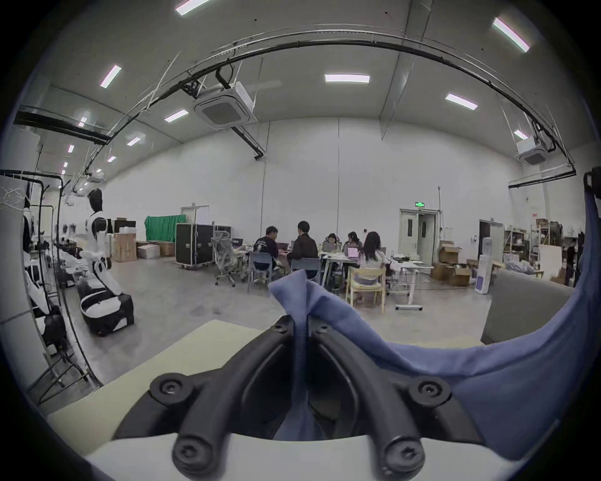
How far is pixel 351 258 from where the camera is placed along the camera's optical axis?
3.06 meters

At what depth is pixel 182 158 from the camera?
6.62 m

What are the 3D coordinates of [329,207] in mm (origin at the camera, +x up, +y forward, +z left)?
(1089, 5586, -935)

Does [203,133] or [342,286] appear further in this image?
[203,133]

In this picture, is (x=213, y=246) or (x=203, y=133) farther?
(x=203, y=133)

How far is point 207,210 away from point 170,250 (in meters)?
2.20

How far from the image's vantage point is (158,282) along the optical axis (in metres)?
2.97

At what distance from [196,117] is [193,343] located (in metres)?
7.60

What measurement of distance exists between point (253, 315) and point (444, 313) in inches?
121.27

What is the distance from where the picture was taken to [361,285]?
253.9cm

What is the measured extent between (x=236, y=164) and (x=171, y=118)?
3397mm

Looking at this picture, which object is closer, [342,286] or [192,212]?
[342,286]

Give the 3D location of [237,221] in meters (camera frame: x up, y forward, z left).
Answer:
(0.722, 6.186, 2.283)

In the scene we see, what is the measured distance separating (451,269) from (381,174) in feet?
12.17

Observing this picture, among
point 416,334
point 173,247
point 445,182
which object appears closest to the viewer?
point 416,334

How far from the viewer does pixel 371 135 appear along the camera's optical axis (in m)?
5.22

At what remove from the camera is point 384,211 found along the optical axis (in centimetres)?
528.1

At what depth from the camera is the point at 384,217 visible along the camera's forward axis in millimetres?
5290

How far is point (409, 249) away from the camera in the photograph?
5257 millimetres

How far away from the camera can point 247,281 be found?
4003mm

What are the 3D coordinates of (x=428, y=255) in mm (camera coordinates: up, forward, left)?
(-482, 5227, -4520)

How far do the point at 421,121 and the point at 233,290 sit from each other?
26.228 ft

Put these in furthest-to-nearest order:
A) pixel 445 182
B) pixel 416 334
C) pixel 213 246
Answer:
pixel 445 182, pixel 213 246, pixel 416 334
